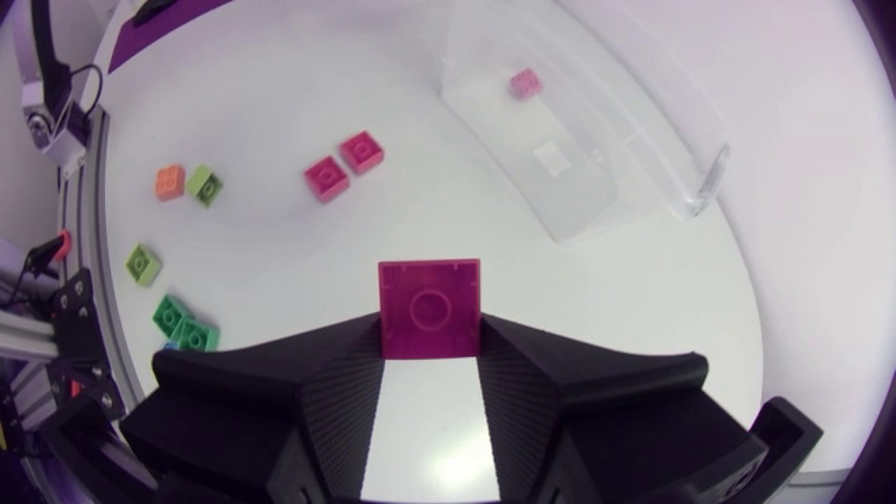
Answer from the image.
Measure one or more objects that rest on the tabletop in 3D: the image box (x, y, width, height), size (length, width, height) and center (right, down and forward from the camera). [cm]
lime green toy brick: [186, 164, 37, 43], [2.8, 2.4, 3.1], [-24.0, -6.2, 24.5] cm

